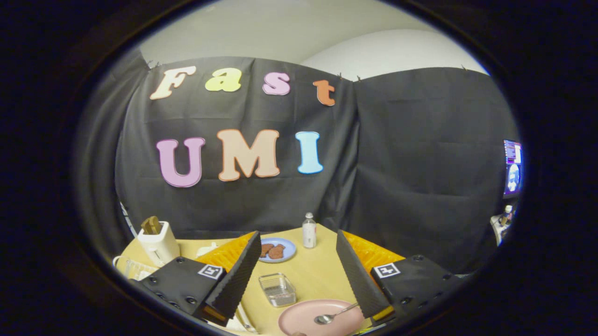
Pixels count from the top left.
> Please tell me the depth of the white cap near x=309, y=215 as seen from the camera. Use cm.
67.8 centimetres.
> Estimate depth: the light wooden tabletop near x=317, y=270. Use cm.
47.5 centimetres.
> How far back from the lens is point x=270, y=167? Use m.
0.927 metres.
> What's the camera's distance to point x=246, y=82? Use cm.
80.2 centimetres.
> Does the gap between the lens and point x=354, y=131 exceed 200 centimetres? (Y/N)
N.
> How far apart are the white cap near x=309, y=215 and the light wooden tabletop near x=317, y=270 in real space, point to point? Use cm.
29.1 centimetres.
